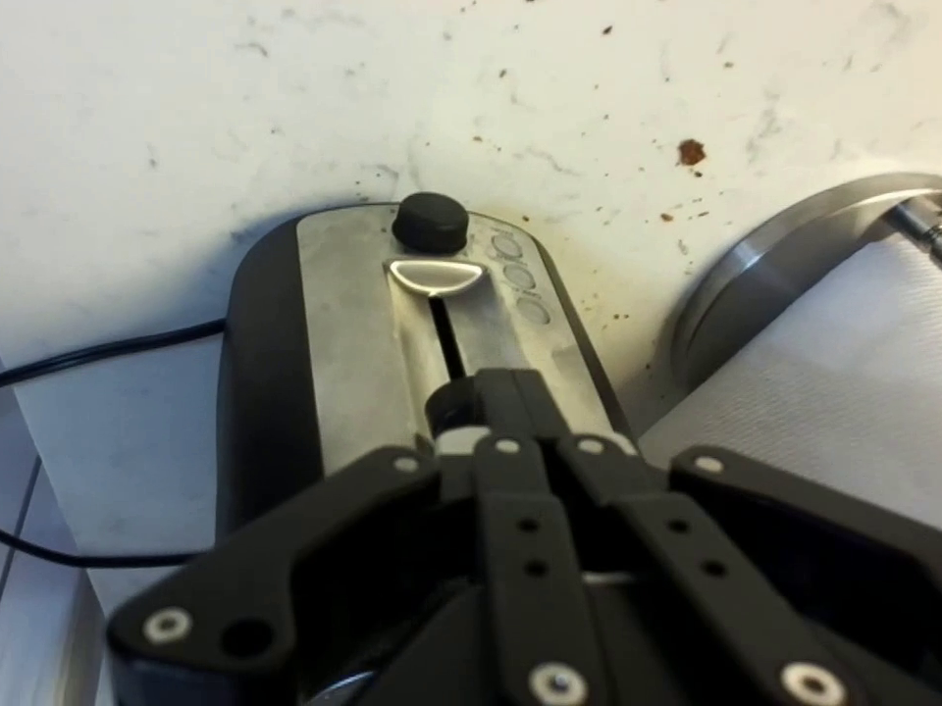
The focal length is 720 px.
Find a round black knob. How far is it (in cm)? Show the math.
Pixel: (430, 224)
Edge pixels: (397, 217), (467, 229)
Size in pixels = √((467 - 397)² + (229 - 217)²) = 71 px
Physical size ≈ 2.6 cm
Depth = focal length · physical size / size in pixels = 720 · 2.6 / 71 = 26.4 cm
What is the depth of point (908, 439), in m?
0.29
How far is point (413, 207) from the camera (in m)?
0.27
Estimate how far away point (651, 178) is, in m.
0.32
